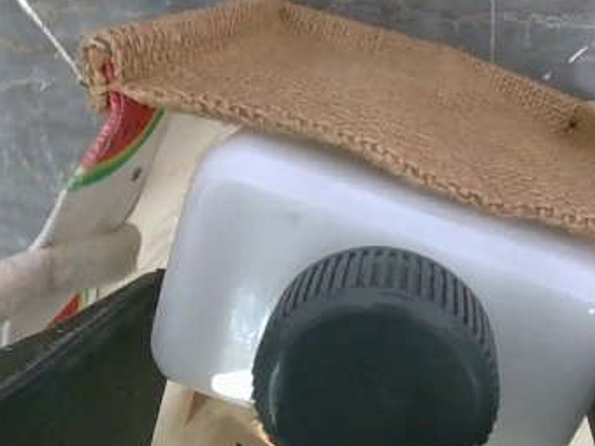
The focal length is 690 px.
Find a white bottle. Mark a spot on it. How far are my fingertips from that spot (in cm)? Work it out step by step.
Where the fingertips would meet: pixel (368, 297), depth ≈ 14.9 cm
White bottle: pixel (336, 288), depth ≈ 9.3 cm
Ahead = object depth − fingertip depth = 9.3 − 14.9 = -5.6 cm
Right of the fingertips ≈ -0.4 cm
Down from the fingertips ≈ -0.8 cm
Distance = √(ahead² + right² + down²) = √((-5.6)² + (-0.4)² + (-0.8)²) = 5.7 cm
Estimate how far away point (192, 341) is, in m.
0.12
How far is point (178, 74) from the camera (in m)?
0.12
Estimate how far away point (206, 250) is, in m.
0.11
